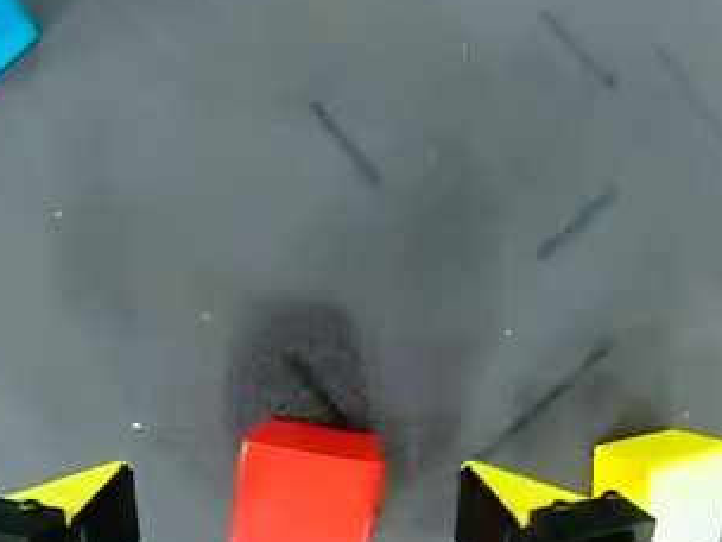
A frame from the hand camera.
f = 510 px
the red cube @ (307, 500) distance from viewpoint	95 mm.
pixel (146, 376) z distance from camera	127 mm.
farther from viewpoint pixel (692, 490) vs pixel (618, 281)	Pixel (618, 281).
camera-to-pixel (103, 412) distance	125 mm.
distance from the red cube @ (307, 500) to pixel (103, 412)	70 mm.
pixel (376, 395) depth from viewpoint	128 mm.
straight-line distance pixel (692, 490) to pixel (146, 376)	148 mm.
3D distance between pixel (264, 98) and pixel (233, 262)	48 mm.
